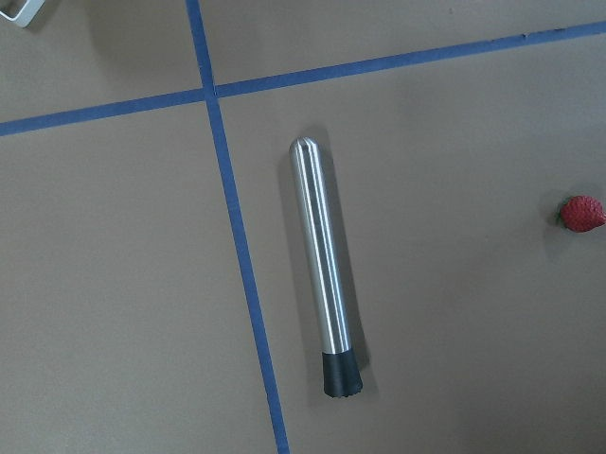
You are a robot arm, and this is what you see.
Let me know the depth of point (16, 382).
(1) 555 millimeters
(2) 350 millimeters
2
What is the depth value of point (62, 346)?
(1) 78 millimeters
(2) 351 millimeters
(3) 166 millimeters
2
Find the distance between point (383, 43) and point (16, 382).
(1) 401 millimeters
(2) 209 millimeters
1
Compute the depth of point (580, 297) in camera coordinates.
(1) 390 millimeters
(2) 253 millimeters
1
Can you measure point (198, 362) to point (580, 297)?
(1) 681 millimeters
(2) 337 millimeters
2
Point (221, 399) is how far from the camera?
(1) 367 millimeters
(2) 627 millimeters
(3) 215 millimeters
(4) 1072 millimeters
1
